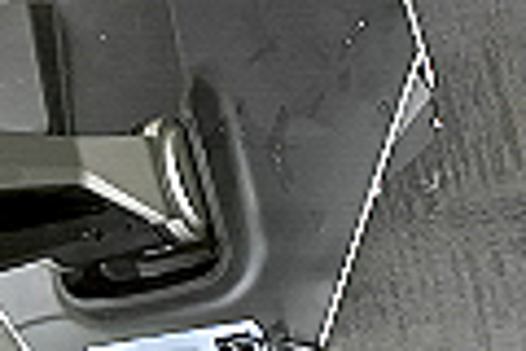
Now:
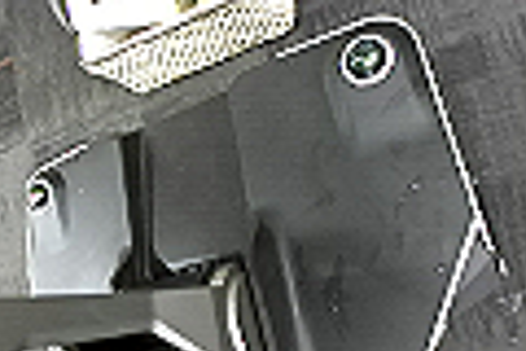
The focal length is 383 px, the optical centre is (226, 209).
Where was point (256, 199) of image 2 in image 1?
[190, 54]
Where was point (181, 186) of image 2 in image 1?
[105, 56]
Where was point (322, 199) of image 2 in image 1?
[263, 47]
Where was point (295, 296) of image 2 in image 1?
[237, 153]
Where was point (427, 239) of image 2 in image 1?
[370, 77]
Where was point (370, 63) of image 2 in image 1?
out of view
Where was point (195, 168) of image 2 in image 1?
[119, 35]
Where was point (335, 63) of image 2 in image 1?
out of view
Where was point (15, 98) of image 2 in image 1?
out of view
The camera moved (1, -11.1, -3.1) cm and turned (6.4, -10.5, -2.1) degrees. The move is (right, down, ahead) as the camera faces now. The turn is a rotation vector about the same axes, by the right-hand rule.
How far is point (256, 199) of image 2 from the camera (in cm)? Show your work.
In image 1: (190, 54)
Lens distortion: small
With the camera's turn undone = (190, 54) rotated by (-6.4, 10.5, 2.1) degrees = (265, 102)
Disparity in y = 102 - 199 = -97 px
Pixels from centre = 102 - 209 = -107 px
Depth = (focal length · move down - pixels from centre · move ahead) / disparity = (383 · (-11.1) - (-107) · (-3.1)) / (-97) = (-4251.3 - 331.7) / (-97) = -4583 / (-97) = 47.2 cm
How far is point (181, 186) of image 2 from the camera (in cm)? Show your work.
In image 1: (105, 56)
Lens distortion: small
With the camera's turn undone = (105, 56) rotated by (-6.4, 10.5, 2.1) degrees = (186, 106)
Disparity in y = 106 - 186 = -80 px
Pixels from centre = 106 - 209 = -103 px
Depth = (focal length · move down - pixels from centre · move ahead) / disparity = (383 · (-11.1) - (-103) · (-3.1)) / (-80) = (-4251.3 - 319.3) / (-80) = -4570.6 / (-80) = 57.1 cm
